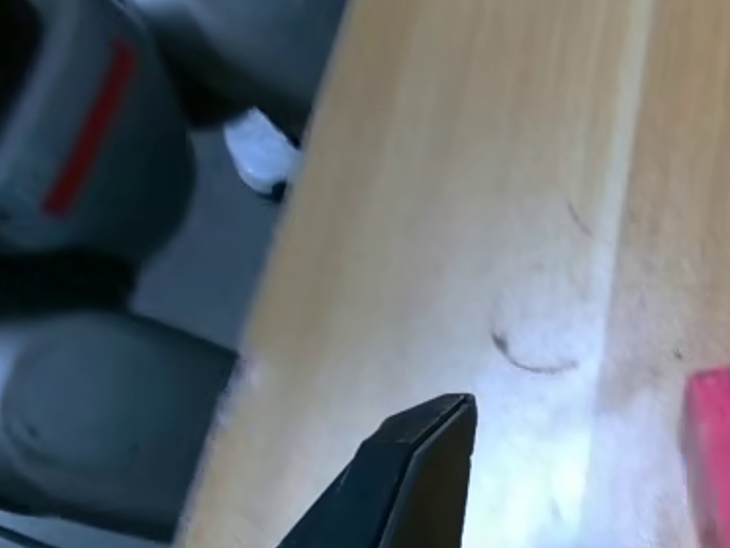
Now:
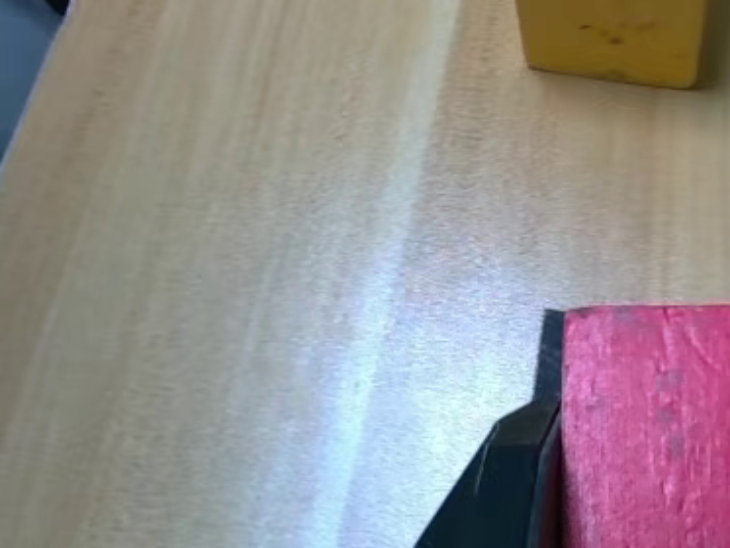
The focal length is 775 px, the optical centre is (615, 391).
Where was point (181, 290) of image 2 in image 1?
[510, 31]
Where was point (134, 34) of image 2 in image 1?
out of view
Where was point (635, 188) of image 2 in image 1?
out of view
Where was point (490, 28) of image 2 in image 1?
out of view
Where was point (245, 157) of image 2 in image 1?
out of view
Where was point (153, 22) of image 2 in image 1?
out of view
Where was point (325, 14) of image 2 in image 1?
out of view
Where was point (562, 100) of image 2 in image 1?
out of view
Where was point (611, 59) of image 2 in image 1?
out of view
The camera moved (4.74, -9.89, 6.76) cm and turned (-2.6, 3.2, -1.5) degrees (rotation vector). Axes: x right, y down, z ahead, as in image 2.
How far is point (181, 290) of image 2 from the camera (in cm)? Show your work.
Same point in image 1: (510, 31)
Lens distortion: small
Without the rotation = (510, 31) rotated by (2.6, -3.2, 1.5) degrees = (473, -20)
Parallax in y = -20 − 290 = -310 px
Pixels from centre = -20 − 391 = -411 px
Depth = (focal length × move down − pixels from centre × move ahead) / parallax = (775 × (-9.89) − (-411) × 6.76) / (-310) = (-7664.75 − (-2778.36)) / (-310) = -4886.39 / (-310) = 15.8 cm
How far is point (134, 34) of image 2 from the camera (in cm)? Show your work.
Same point in image 1: out of view, so can't triangulate
Estimated depth ≈ 17.6 cm
